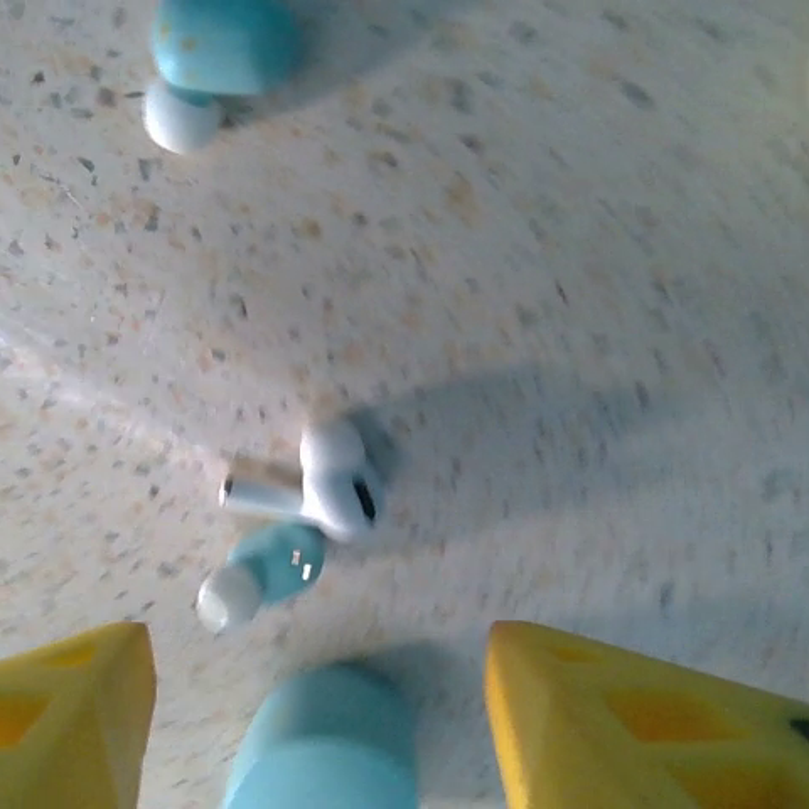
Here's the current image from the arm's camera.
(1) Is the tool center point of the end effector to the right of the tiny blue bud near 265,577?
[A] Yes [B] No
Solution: [A] Yes
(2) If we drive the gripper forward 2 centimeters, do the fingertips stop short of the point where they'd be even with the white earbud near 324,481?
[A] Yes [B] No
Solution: [A] Yes
